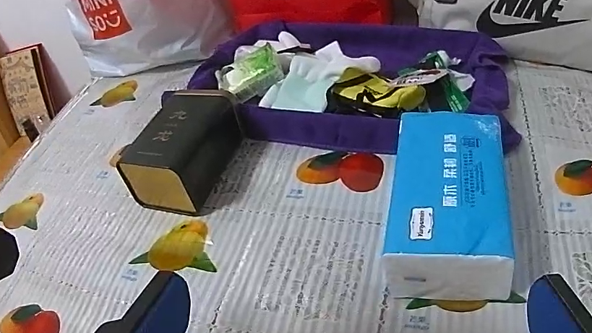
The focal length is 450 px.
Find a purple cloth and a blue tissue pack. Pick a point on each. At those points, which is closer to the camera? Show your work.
Purple cloth: at (400, 45), depth ≈ 58.1 cm
Blue tissue pack: at (448, 244), depth ≈ 28.2 cm
Comparison: 28.2 < 58.1
Closer to the camera: blue tissue pack
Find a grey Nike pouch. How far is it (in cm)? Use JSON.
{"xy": [572, 0], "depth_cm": 48.7}
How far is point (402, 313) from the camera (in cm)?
30.6
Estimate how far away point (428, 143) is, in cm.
35.7
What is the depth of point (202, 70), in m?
0.535
